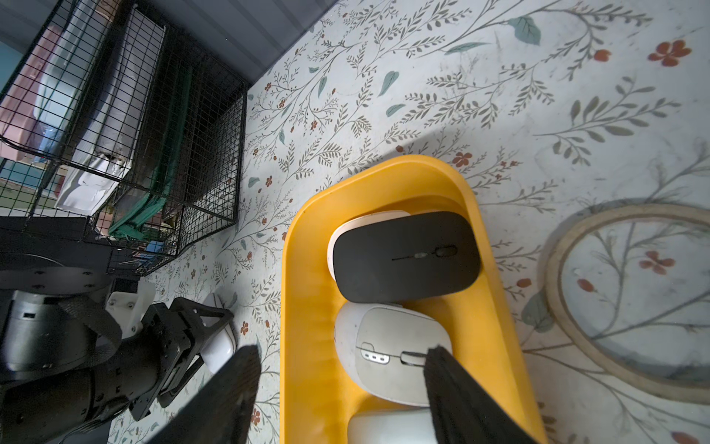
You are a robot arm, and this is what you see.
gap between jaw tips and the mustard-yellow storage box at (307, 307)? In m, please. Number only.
0.141

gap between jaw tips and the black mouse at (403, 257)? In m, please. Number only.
0.099

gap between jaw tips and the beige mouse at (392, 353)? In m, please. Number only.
0.096

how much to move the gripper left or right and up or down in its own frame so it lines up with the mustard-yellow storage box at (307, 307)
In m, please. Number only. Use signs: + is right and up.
(-0.035, -0.084)

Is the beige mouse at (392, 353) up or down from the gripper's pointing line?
down

